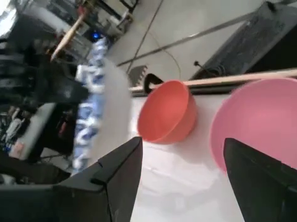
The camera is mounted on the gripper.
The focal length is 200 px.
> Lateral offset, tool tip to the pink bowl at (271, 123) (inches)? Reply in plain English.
The left-right offset of the pink bowl at (271, 123) with respect to the end effector is 6.0 inches to the right.
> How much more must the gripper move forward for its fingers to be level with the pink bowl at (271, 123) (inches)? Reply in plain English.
In the pointing direction, the distance still to close between the jaws and the pink bowl at (271, 123) is 7.4 inches.
